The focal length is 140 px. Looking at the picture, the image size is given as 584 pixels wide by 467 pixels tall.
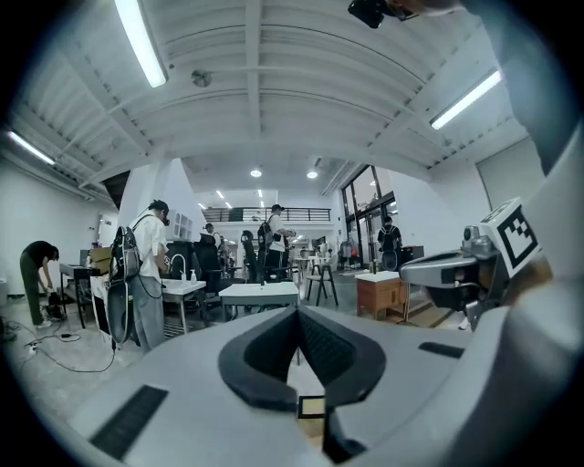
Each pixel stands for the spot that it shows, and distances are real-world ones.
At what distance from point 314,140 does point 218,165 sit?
17.911 ft

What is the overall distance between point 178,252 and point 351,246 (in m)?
5.914

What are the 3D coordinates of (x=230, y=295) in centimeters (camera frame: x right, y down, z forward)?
(-54.6, 52.8, 105.4)

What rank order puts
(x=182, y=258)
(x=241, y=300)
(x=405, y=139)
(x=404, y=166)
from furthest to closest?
(x=404, y=166)
(x=405, y=139)
(x=182, y=258)
(x=241, y=300)

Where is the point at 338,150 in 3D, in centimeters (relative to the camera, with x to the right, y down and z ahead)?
(68.2, -128.0, 185.5)

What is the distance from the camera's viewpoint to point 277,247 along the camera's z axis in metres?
2.343

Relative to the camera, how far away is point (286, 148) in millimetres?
1819

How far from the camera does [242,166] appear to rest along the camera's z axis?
5633 millimetres

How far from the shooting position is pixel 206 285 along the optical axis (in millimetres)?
1439

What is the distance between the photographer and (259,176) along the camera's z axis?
6439 mm

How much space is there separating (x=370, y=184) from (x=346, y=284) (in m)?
3.994

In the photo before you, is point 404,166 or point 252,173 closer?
point 404,166

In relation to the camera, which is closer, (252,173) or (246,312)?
(246,312)

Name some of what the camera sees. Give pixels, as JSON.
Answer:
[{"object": "tag", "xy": [311, 407]}]

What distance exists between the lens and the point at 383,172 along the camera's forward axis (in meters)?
4.087

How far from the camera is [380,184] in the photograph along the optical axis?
4.333m

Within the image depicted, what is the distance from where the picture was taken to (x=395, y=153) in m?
2.010

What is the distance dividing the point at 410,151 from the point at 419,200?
140.5 cm
